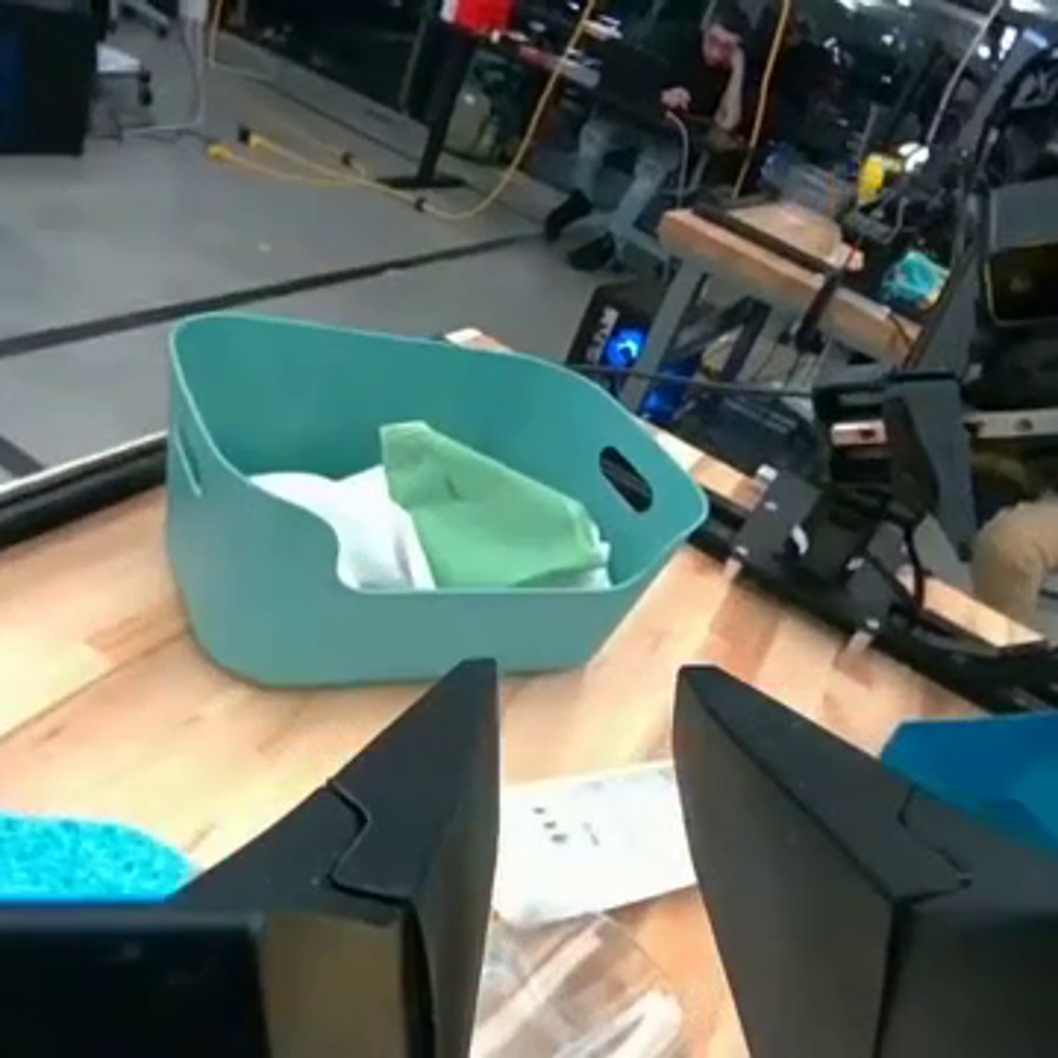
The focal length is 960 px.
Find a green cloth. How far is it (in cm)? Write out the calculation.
Pixel: (509, 533)
Edges: (390, 485), (573, 578)
Span in the image = sqrt((573 - 390)^2 + (578 - 485)^2) = 205 px
Real span ≈ 11.3 cm
Depth = focal length * real span / span in the image = 960 * 11.3 / 205 = 52.9 cm
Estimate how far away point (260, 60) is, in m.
5.37
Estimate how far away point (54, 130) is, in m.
3.32
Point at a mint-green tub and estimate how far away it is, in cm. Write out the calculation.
Pixel: (292, 386)
Edges: (168, 501), (703, 501)
Span in the image = 703 - 168 = 535 px
Real span ≈ 28.5 cm
Depth = focal length * real span / span in the image = 960 * 28.5 / 535 = 51.1 cm
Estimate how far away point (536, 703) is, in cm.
52.9
